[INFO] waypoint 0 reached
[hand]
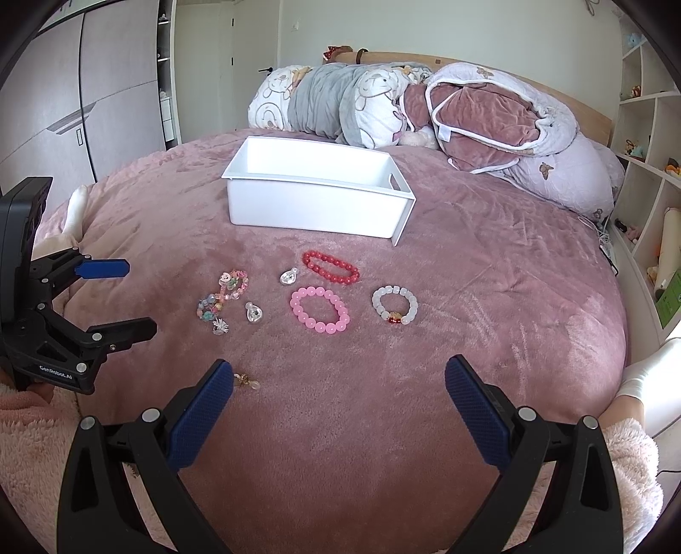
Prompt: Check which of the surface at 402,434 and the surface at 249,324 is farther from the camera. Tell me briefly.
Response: The surface at 249,324.

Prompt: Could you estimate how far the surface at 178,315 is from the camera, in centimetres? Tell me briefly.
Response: Depth: 27.1 centimeters.

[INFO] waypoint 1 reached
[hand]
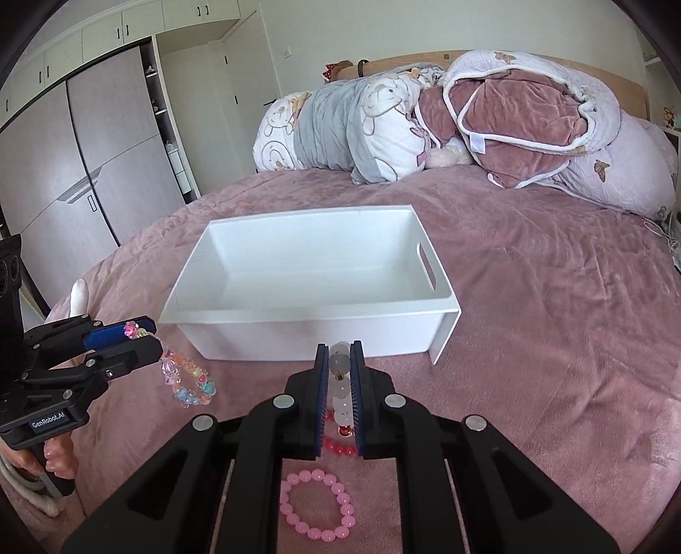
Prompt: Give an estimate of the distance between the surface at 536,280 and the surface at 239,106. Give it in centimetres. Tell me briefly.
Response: Straight line: 308.0 centimeters.

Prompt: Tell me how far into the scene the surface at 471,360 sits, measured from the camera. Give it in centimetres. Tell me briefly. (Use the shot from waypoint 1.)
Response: Roughly 26.4 centimeters from the viewpoint.

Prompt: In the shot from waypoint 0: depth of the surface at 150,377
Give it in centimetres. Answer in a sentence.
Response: That's 21.0 centimeters.

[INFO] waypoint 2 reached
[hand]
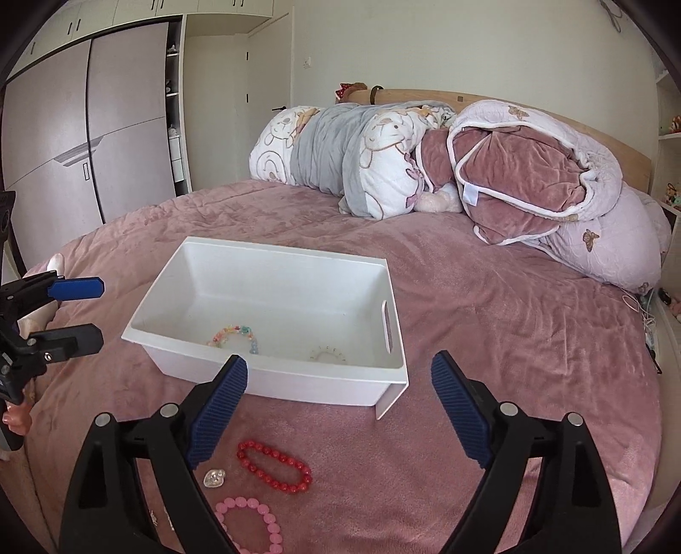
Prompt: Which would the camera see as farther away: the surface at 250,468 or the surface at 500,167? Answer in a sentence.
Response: The surface at 500,167 is the farther one.

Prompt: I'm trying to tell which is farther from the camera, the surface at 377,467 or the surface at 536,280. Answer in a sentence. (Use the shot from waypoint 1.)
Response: The surface at 536,280 is the more distant one.

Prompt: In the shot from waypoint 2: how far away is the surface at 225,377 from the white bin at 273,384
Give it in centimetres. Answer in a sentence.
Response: They're about 17.6 centimeters apart.

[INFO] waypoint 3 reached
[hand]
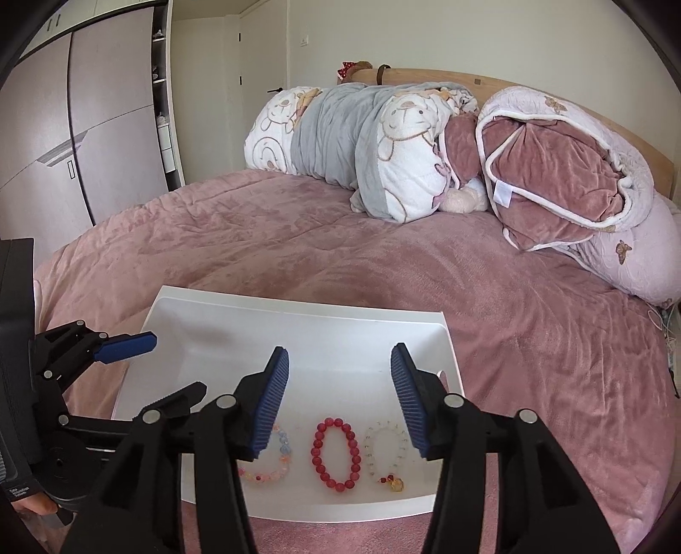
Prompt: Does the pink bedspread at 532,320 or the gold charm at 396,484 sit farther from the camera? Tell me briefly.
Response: The pink bedspread, I'd say.

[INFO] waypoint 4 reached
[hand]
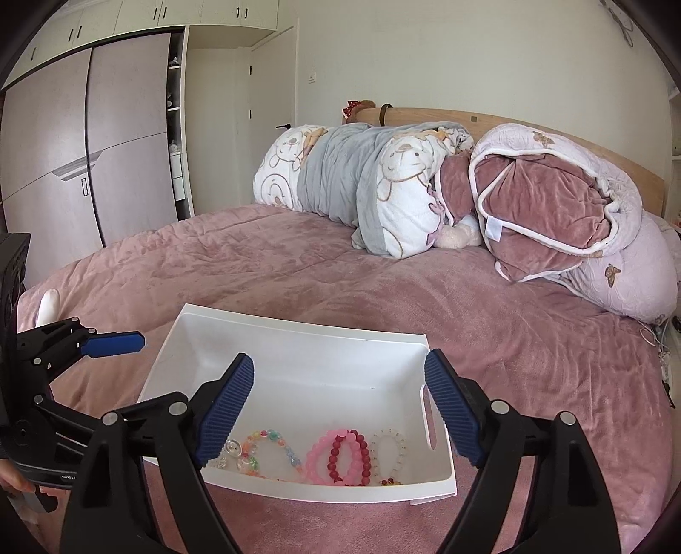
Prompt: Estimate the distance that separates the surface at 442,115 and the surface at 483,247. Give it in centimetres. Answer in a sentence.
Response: I'd say 77.9 centimeters.

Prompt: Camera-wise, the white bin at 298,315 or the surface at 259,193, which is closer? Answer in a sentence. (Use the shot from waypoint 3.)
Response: The closer one is the white bin at 298,315.

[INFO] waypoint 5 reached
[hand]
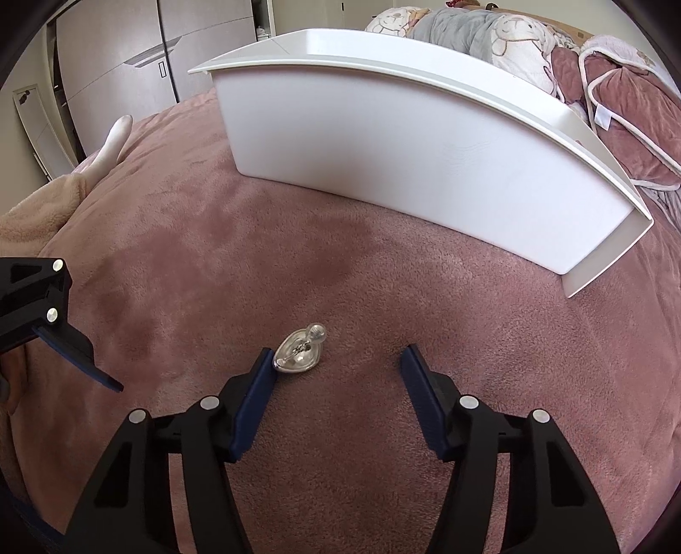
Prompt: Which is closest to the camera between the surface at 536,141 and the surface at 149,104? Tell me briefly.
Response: The surface at 536,141.

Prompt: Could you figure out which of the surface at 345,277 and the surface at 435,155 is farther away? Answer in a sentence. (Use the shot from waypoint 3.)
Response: The surface at 435,155 is further.

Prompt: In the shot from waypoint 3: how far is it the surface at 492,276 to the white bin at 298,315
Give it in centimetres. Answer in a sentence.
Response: It comes to 42.2 centimeters.

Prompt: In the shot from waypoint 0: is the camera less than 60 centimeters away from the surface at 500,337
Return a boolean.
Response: True

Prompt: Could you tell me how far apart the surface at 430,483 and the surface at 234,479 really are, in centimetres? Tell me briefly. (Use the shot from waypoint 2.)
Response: About 20.5 centimeters, straight-line.

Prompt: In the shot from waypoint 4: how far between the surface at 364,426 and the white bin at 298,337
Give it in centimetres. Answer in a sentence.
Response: It comes to 14.2 centimeters.

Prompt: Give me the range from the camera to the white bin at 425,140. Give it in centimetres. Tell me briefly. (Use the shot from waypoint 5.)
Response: 11.6 centimeters or so.

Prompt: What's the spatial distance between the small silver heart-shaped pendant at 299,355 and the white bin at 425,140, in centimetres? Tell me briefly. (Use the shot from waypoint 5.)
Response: Looks like 12.3 centimeters.

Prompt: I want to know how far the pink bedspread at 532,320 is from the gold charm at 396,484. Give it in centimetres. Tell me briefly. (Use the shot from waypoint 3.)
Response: 38.4 centimeters

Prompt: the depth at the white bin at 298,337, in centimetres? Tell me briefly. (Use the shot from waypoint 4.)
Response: Estimated at 27.8 centimeters.

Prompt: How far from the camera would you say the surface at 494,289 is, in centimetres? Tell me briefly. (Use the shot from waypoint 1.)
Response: Roughly 34.6 centimeters from the viewpoint.

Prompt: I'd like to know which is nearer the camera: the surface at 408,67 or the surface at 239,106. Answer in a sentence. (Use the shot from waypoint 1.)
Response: The surface at 408,67 is closer to the camera.

